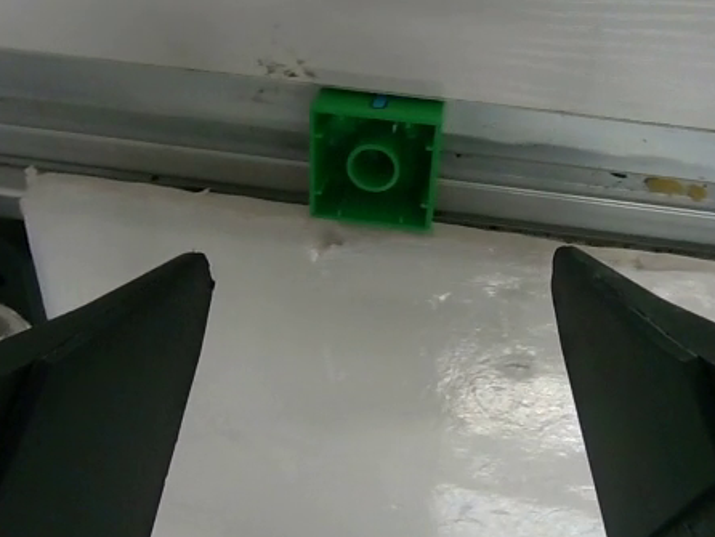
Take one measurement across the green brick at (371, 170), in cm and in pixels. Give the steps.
True span ≈ 3.4 cm
Edge pixels: (366, 223), (379, 94)
Span in pixels = √((379 − 366)² + (223 − 94)²) = 130 px
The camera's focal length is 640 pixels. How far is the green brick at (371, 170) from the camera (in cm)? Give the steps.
Distance = focal length × true span ÷ span in pixels = 640 × 3.4 ÷ 130 = 16.7 cm
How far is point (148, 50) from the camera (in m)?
0.156
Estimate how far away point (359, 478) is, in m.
0.211
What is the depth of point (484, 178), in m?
0.166
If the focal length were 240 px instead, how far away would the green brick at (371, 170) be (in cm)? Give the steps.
Distance = focal length × true span ÷ span in pixels = 240 × 3.4 ÷ 130 = 6.3 cm
